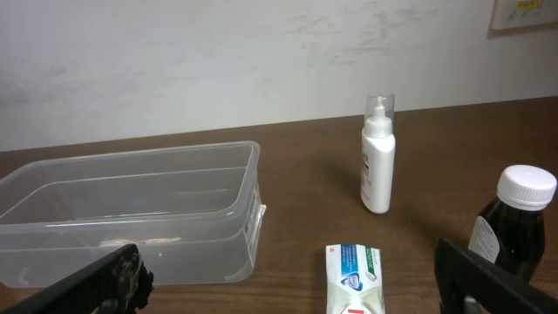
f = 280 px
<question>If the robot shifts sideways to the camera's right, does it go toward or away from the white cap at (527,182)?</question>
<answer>toward</answer>
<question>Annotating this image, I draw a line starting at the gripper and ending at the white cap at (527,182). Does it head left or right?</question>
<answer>right</answer>
